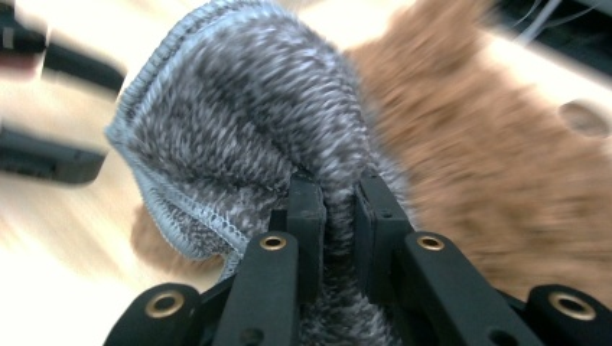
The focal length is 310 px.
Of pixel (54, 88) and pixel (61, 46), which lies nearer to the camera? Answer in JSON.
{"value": "pixel (61, 46)"}
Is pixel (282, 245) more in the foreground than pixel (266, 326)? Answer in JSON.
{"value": false}
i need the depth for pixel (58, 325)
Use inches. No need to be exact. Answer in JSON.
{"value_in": 6}
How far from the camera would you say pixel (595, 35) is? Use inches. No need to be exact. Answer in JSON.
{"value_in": 69}
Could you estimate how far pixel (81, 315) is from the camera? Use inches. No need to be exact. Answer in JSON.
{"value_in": 7}
